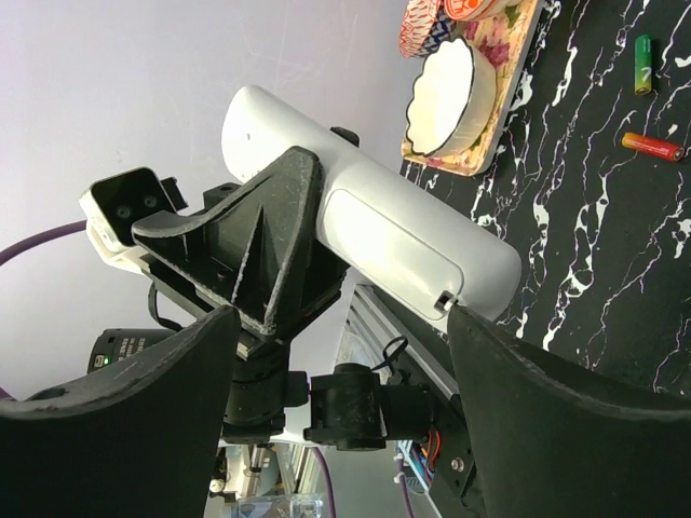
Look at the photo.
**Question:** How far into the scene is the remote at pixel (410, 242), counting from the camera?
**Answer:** roughly 15.2 cm

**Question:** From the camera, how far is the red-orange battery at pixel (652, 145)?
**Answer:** roughly 29.5 cm

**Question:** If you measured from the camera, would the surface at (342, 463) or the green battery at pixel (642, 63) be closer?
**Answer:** the green battery at pixel (642, 63)

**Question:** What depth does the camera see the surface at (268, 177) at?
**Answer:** roughly 16.8 cm

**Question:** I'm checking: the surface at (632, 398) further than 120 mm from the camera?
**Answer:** no

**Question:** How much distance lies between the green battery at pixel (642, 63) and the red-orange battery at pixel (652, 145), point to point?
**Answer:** roughly 6.8 cm

